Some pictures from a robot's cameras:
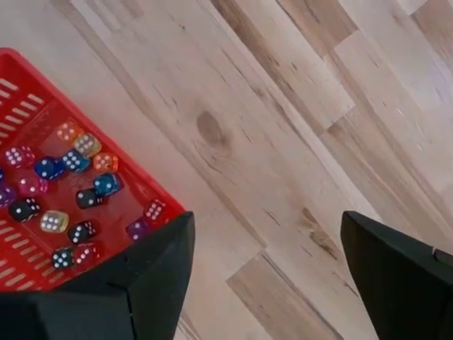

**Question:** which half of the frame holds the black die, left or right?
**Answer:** left

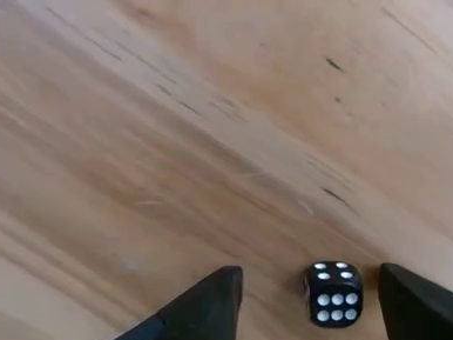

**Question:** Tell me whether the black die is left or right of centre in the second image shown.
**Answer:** right

